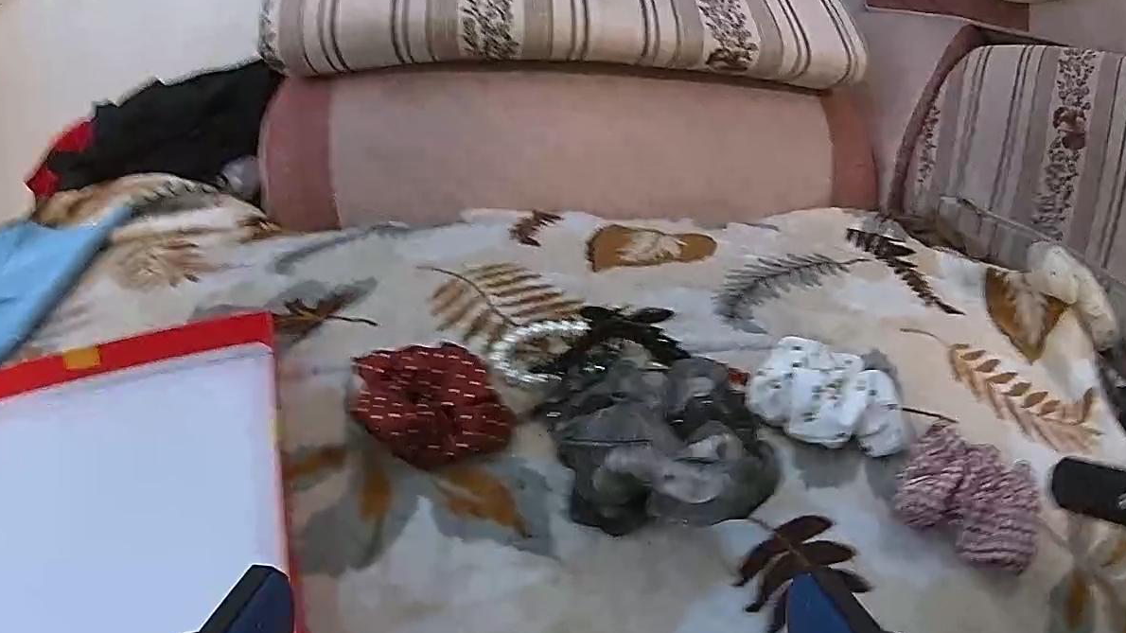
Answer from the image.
**Question:** How far off is the dark red scrunchie from whoever took this picture? [centimetres]
**Answer:** 26.3

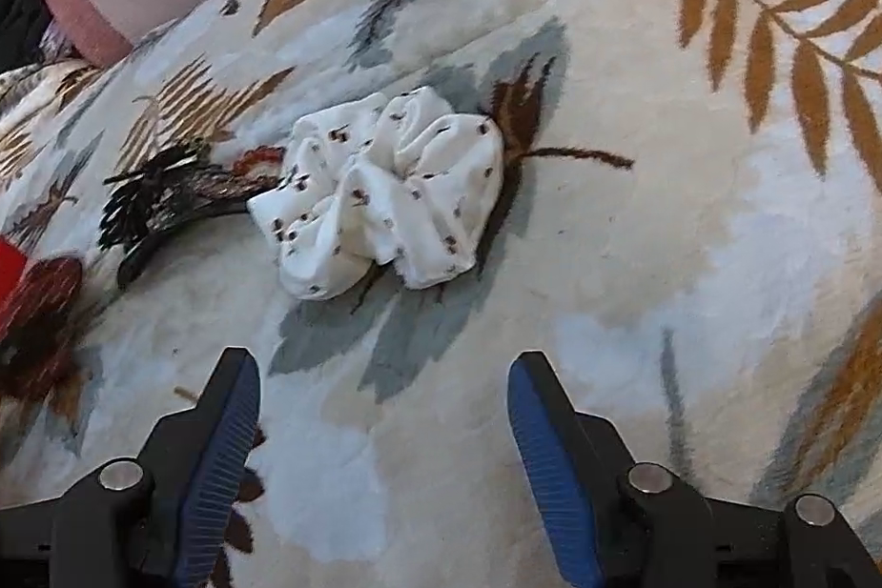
**Question:** How far off is the blanket at <823, 208> from whoever took this picture? [centimetres]
**Answer:** 12.5

